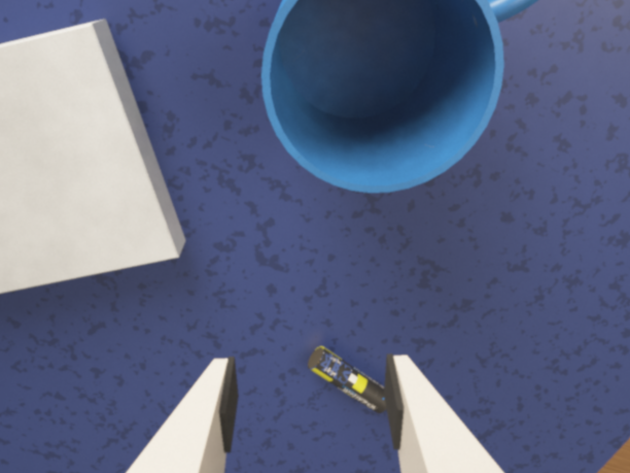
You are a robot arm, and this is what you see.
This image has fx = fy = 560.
Operator: Of the battery at column 347, row 378 and the mug at column 385, row 78, is the latter farther from the camera? Return a boolean.
Robot: false
Operator: Quick check: how far is the spot at pixel column 512, row 209 from the battery at column 347, row 378? Tell me briefly.
Robot: About 0.158 m, straight-line.
Operator: Let me know the depth of the spot at pixel column 138, row 114. Tell me briefly.
Robot: About 0.315 m.
Operator: Next: the spot at pixel column 102, row 179 or the spot at pixel column 185, row 373, which is closer to the camera? Tell me briefly.
Robot: The spot at pixel column 102, row 179 is nearer the lens.
Operator: Given 0.12 m, is the spot at pixel column 306, row 3 nearer the camera than that? Return a boolean.
Robot: false
Operator: Roughly how far is the spot at pixel column 529, row 76 from the mug at column 385, row 78 in the actual scene? Tell me briefly.
Robot: Just about 0.082 m.
Operator: How long would a straight line from the spot at pixel column 138, row 114 to the spot at pixel column 306, row 3 be? Tell me briefly.
Robot: roughly 0.111 m
